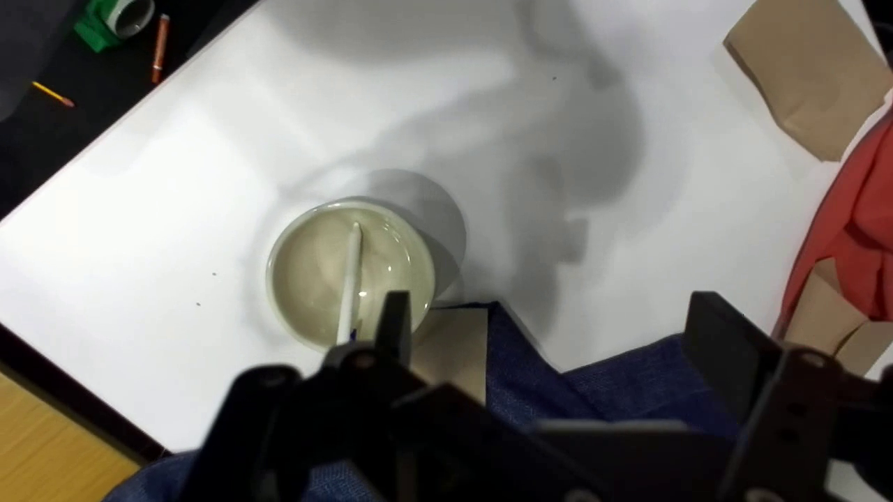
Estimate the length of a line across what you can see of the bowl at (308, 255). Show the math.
Physical span ≈ 12.3 cm
Opposite edges: (267, 289), (429, 255)
Span in the image = √((429 − 267)² + (289 − 255)²) = 166 px
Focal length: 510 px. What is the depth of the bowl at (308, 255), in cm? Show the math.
Depth = focal length × physical span ÷ span in the image = 510 × 12.3 ÷ 166 = 37.8 cm
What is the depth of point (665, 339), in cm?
54.3
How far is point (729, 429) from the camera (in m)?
0.590
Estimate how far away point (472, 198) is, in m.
0.459
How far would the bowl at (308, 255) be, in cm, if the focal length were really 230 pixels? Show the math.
Depth = focal length × physical span ÷ span in the image = 230 × 12.3 ÷ 166 = 17.0 cm
